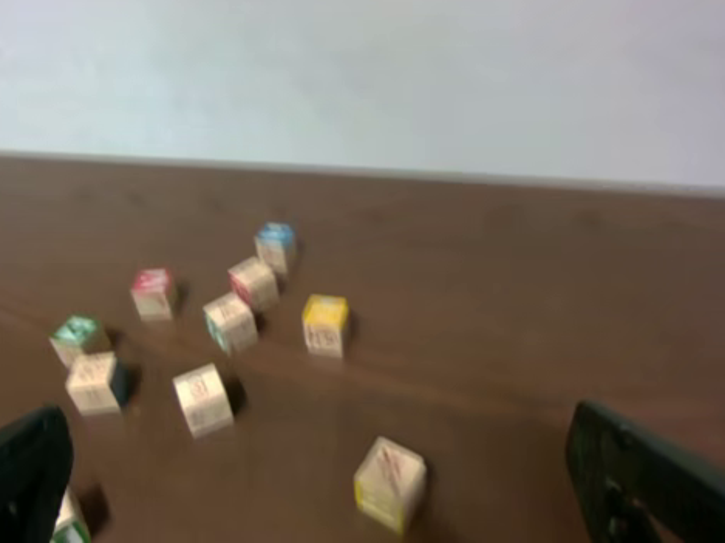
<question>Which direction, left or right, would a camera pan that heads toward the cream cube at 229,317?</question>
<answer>left</answer>
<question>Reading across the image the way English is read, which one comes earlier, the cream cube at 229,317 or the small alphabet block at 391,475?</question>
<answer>the cream cube</answer>
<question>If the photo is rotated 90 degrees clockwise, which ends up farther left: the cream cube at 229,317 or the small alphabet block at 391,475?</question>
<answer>the small alphabet block</answer>
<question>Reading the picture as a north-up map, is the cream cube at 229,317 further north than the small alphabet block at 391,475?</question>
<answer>yes</answer>
